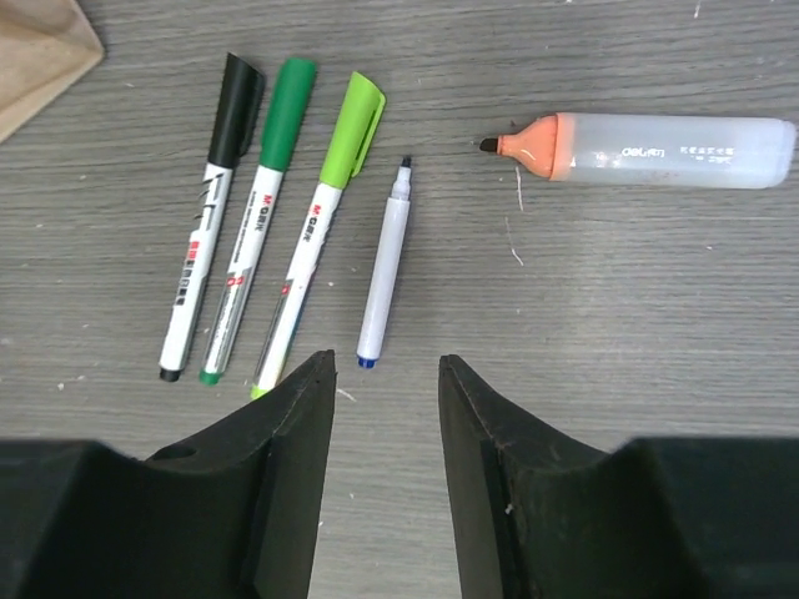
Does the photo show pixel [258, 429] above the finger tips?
no

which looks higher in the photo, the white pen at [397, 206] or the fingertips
the white pen at [397, 206]

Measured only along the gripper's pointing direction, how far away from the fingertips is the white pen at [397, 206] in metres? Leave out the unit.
0.069

